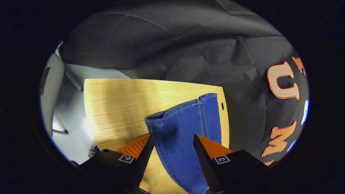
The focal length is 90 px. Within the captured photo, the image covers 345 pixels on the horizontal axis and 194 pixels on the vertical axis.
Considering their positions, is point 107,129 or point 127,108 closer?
point 107,129

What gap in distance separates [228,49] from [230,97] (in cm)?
44.9

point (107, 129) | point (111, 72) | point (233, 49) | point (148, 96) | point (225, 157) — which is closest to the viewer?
point (225, 157)

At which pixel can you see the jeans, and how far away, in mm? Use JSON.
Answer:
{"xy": [185, 121], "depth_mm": 239}

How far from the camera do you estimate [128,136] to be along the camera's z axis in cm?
12.9

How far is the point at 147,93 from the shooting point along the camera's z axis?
0.602ft

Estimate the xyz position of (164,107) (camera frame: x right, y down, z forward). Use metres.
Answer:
(-0.019, 0.027, 0.209)

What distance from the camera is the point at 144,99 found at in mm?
175

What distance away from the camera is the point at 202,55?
64.4cm

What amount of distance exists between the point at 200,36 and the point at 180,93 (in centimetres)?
56.2

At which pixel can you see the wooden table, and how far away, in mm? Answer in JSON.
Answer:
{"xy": [121, 102], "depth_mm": 138}

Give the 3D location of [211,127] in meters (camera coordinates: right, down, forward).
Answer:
(0.182, 0.156, 0.363)

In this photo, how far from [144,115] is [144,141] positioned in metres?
0.064

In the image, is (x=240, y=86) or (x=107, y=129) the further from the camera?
(x=240, y=86)

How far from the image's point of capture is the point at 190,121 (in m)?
0.256

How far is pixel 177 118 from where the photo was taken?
21.9cm

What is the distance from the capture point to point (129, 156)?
0.205 ft

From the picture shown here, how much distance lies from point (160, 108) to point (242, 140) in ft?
2.799

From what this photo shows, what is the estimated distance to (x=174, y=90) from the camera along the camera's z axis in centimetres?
25.1
